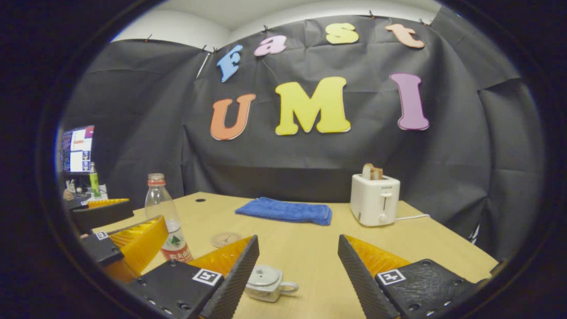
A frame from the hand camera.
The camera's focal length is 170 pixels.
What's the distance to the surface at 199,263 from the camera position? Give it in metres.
0.079 metres
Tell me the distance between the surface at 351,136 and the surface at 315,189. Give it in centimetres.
30.9 centimetres
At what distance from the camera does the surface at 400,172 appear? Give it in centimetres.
55.4 centimetres
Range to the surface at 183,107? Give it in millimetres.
1014 millimetres
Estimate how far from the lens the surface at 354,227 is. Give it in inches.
16.9 inches
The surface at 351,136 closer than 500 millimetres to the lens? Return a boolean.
False
